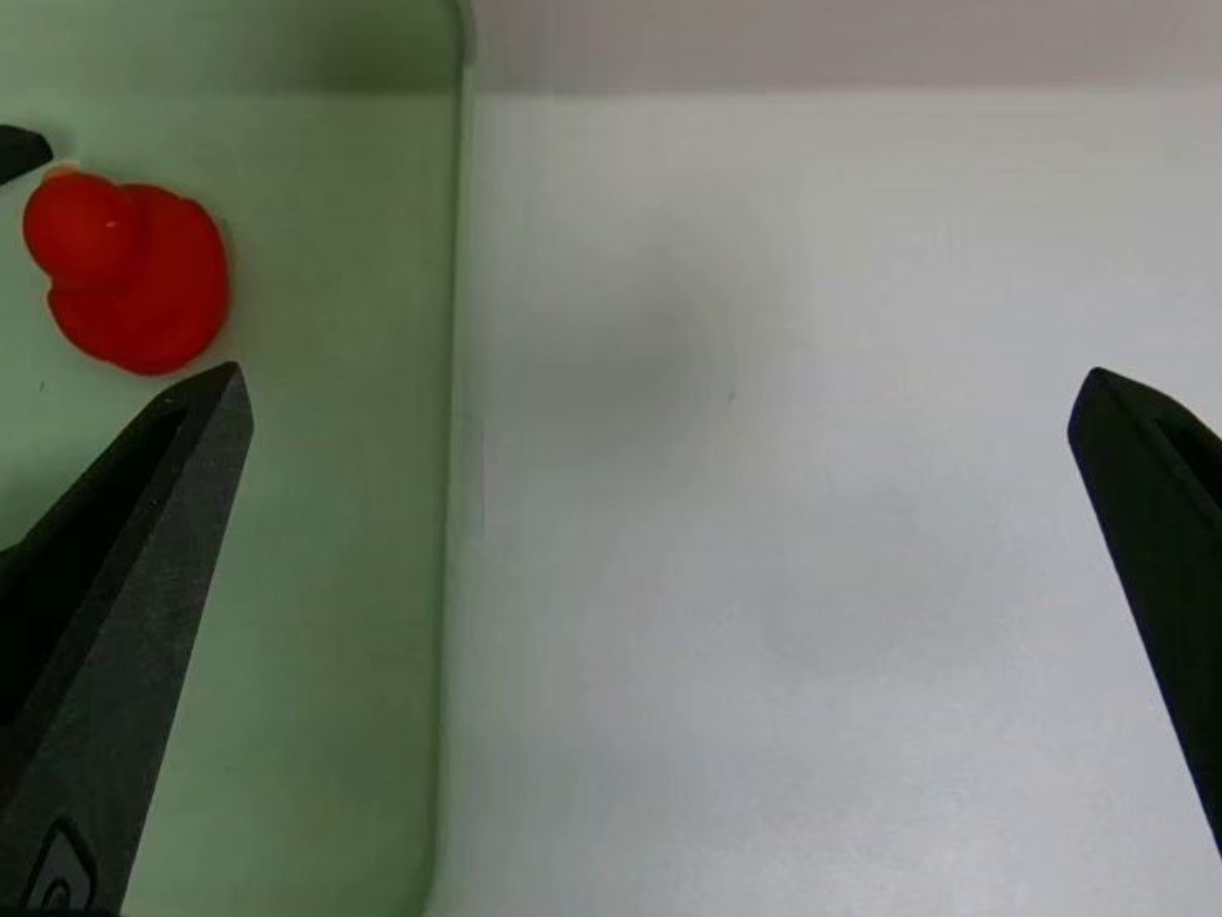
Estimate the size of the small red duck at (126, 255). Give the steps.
Real size ≈ 4.4 cm
Endpoints: (104, 361), (142, 185)
Size in the image = √((142 − 104)² + (361 − 185)²) = 180 px
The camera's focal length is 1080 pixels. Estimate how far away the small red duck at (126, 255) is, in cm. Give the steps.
Distance = focal length × real size ÷ size in the image = 1080 × 4.4 ÷ 180 = 26.4 cm
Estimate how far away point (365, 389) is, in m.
0.279
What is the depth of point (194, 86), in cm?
28.9
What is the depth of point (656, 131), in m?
0.279
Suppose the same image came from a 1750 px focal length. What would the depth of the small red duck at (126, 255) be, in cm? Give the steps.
Distance = focal length × real size ÷ size in the image = 1750 × 4.4 ÷ 180 = 42.8 cm
